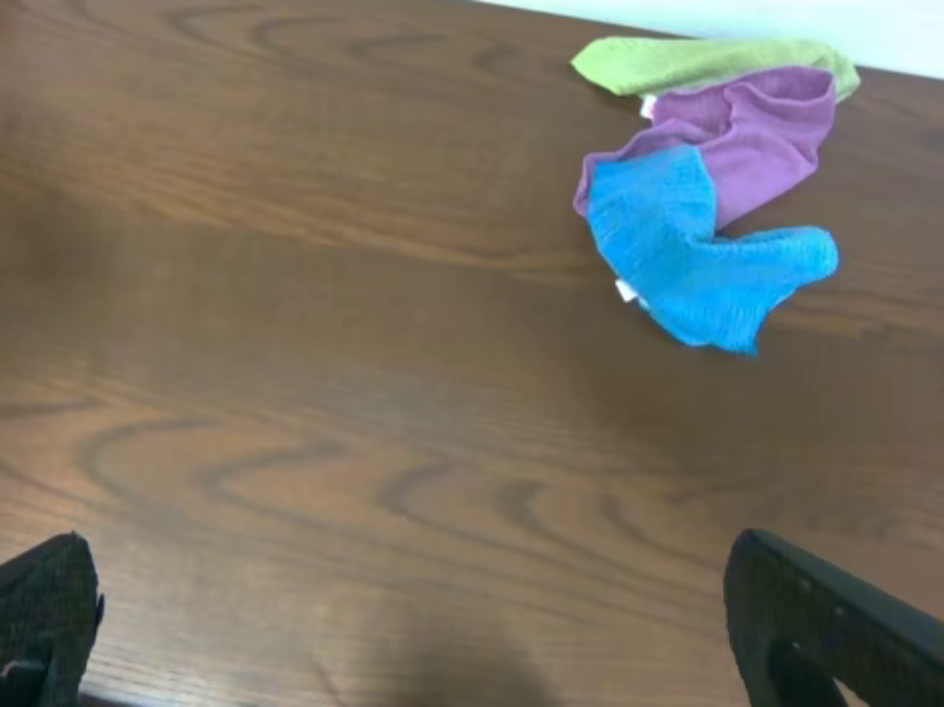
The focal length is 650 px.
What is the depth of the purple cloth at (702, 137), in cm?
63.1
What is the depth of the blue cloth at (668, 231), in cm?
54.9
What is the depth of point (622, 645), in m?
0.465
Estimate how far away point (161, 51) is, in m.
0.670
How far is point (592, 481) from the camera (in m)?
0.512
